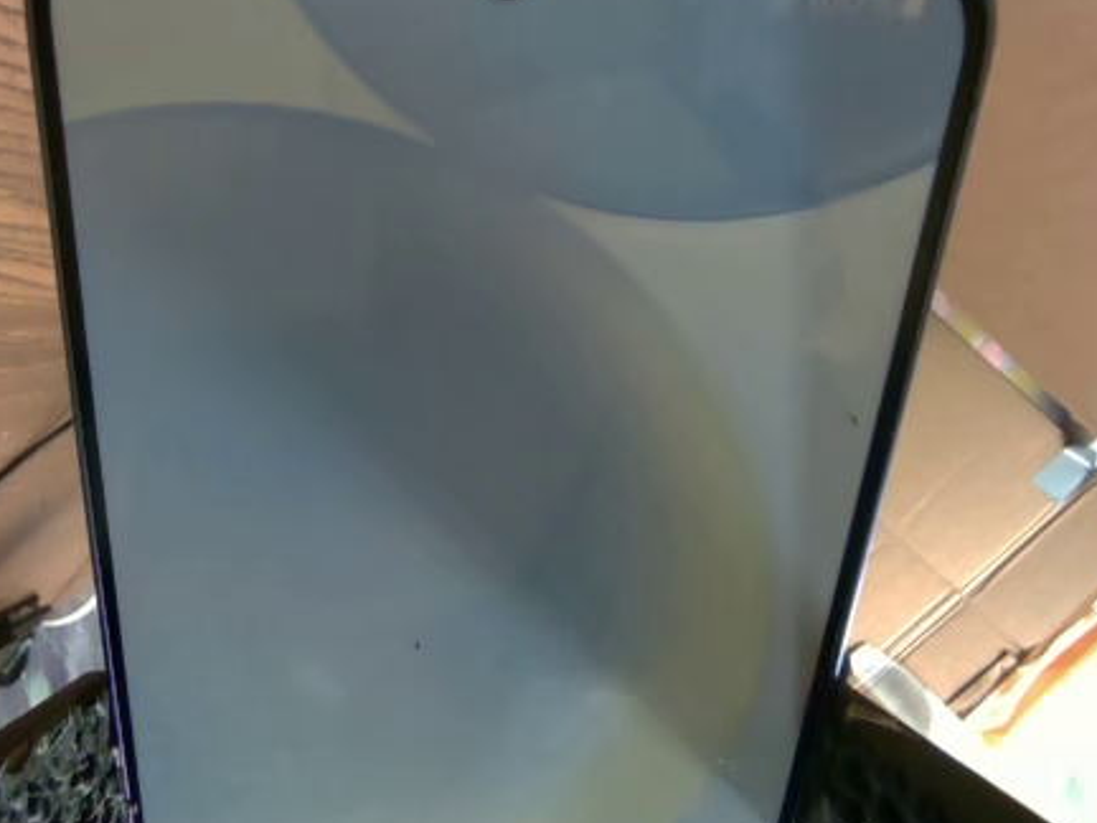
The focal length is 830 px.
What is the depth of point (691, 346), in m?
0.072
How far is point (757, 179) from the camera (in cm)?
6.7
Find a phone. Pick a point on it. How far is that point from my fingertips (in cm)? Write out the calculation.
Where the fingertips would meet: at (469, 715), depth ≈ 9.5 cm
Phone: at (501, 217), depth ≈ 6.9 cm
Ahead = object depth - fingertip depth = 6.9 - 9.5 = -2.6 cm
Right of the fingertips ≈ 0.3 cm
Down from the fingertips ≈ -5.1 cm
Total distance = √(ahead² + right² + down²) = √((-2.6)² + 0.3² + (-5.1)²) = 5.7 cm
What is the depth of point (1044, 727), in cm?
97.6
